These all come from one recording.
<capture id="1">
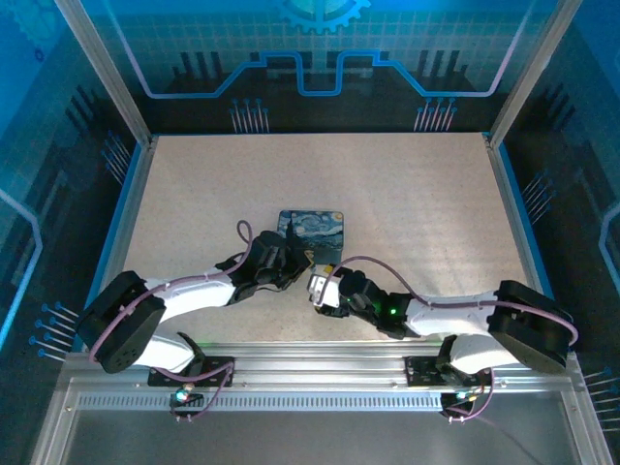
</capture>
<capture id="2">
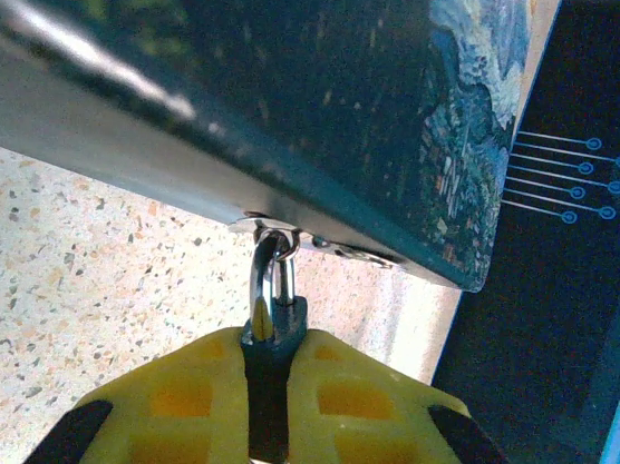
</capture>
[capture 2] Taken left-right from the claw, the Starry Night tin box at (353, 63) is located one centimetre to the right.
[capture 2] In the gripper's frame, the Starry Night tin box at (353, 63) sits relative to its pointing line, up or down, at six centimetres up.
